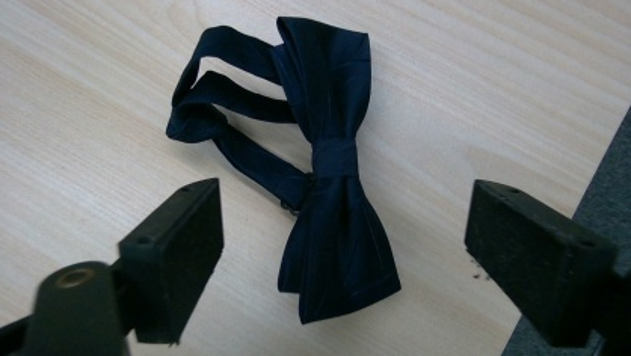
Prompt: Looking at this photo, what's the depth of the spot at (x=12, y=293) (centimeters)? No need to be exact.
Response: Approx. 16 cm.

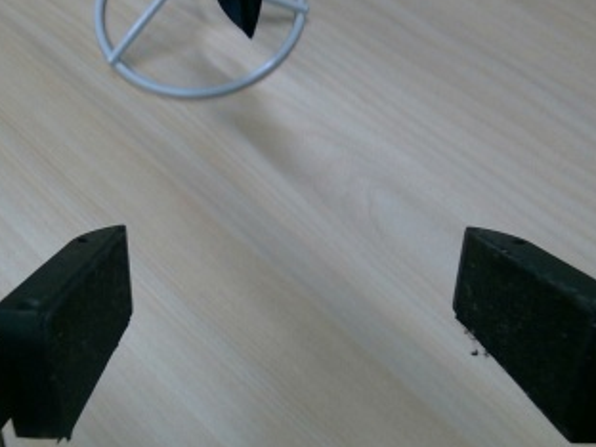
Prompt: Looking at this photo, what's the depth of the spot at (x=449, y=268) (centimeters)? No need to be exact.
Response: Approx. 23 cm.

